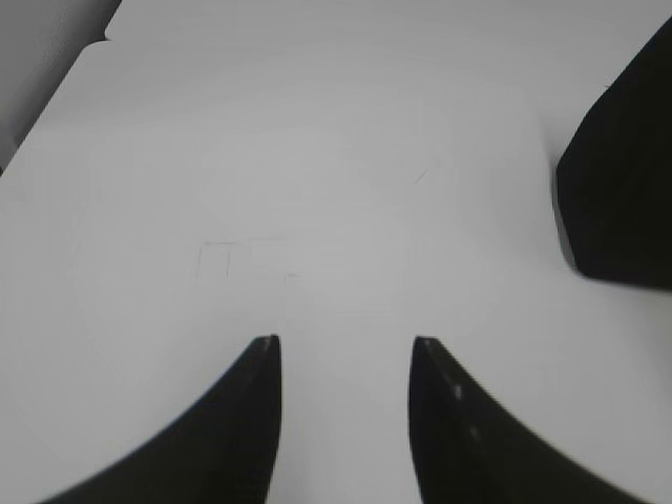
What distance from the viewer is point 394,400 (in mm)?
287

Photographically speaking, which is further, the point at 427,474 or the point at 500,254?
the point at 500,254

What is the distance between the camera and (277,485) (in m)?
0.257

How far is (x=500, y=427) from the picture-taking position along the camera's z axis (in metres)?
0.081

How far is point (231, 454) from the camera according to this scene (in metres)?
0.073

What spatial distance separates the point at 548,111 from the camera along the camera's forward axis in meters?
0.470

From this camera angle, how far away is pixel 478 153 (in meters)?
0.430

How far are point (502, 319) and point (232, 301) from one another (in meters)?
0.172

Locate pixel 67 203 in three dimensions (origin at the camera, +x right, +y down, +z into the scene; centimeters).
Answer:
(-19.8, -2.5, 37.9)

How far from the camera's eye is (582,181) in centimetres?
35.4

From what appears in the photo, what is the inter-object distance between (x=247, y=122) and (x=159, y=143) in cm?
7.5

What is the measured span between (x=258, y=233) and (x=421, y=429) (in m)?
0.276

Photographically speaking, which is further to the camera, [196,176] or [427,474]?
[196,176]

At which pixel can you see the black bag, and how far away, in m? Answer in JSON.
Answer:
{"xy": [620, 179], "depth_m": 0.313}

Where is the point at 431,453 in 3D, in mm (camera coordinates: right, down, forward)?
(17, 41, 98)

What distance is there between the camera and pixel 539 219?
1.261 feet

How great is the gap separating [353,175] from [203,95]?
0.552ft

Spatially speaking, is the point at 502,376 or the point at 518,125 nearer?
the point at 502,376
